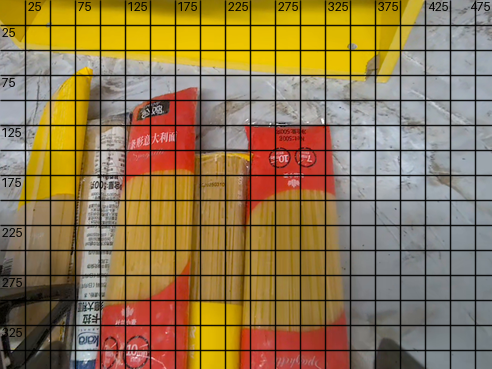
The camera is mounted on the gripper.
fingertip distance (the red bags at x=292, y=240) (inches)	7.3
